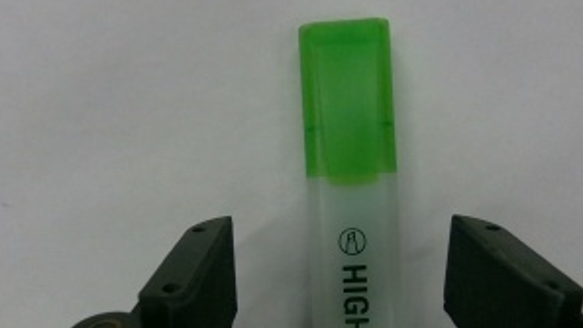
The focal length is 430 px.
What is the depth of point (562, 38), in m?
0.122
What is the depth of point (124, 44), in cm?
12.6
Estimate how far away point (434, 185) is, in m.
0.129
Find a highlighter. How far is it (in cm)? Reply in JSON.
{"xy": [344, 46], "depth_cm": 11.5}
